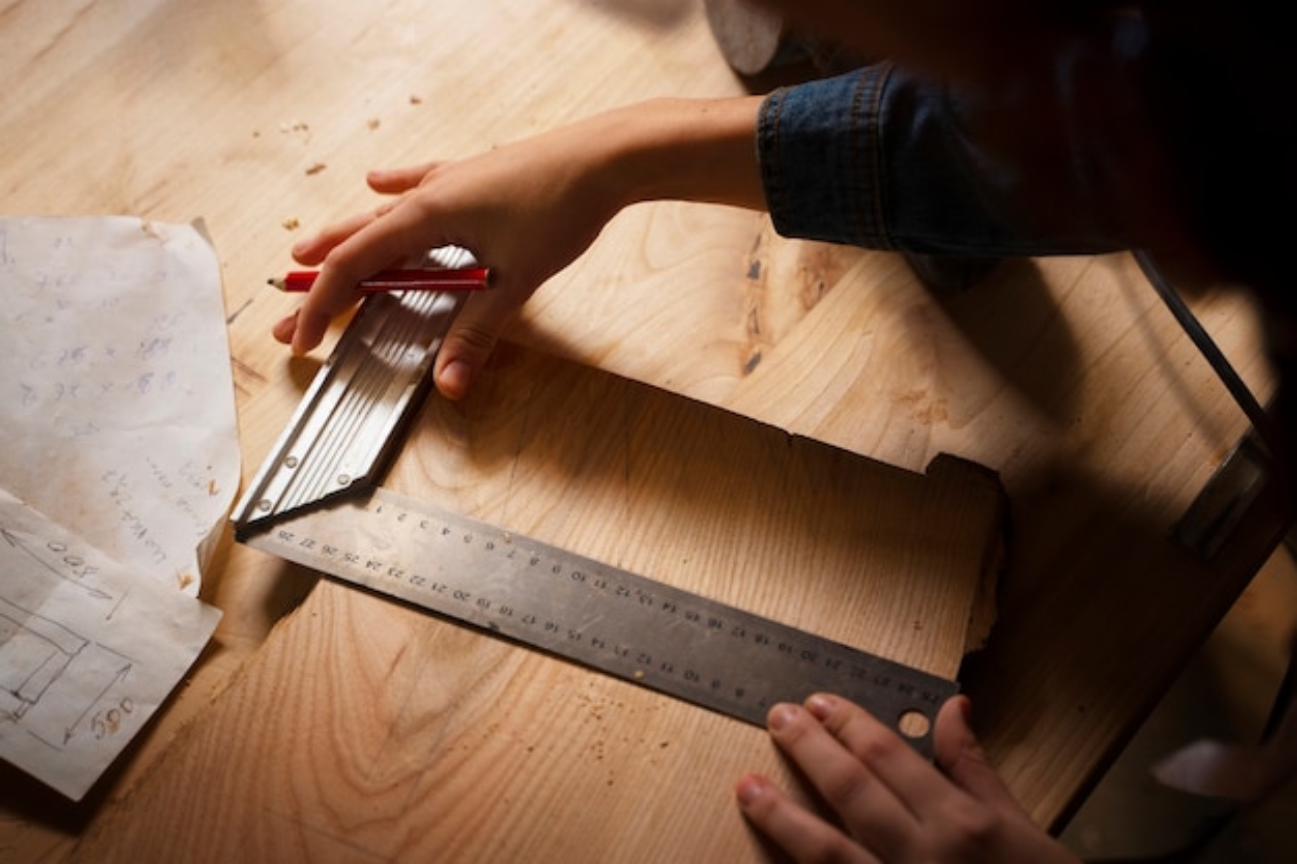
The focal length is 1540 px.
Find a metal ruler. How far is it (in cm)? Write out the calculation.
Location: (527, 572)
Endpoints: (284, 436), (925, 753)
Size in the image = √((925 - 284)² + (753 - 436)²) = 715 px
Real size ≈ 30.3 cm
Depth = focal length · real size / size in the image = 1540 · 30.3 / 715 = 65.3 cm
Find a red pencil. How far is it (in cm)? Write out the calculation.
Location: (396, 280)
Endpoints: (268, 282), (490, 278)
Size in the image = √((490 - 268)² + (282 - 278)²) = 222 px
Real size ≈ 10.2 cm
Depth = focal length · real size / size in the image = 1540 · 10.2 / 222 = 70.8 cm
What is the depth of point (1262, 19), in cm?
42.5
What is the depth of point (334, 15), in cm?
84.1
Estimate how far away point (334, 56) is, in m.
0.824
